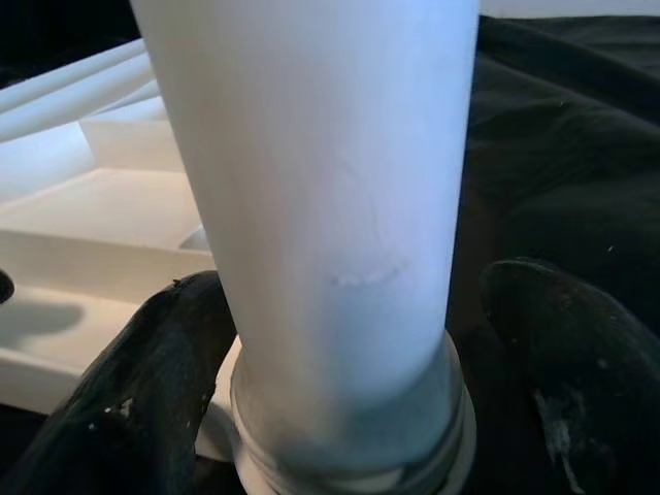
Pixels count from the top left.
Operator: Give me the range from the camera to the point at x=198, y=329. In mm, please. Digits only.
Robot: 74
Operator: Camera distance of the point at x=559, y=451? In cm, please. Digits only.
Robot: 6.5
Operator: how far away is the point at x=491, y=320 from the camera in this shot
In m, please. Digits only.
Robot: 0.095
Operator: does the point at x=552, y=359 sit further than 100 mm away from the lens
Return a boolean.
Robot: false
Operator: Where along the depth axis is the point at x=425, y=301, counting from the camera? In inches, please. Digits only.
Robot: 2.5
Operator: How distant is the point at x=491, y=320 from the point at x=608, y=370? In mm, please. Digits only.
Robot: 34
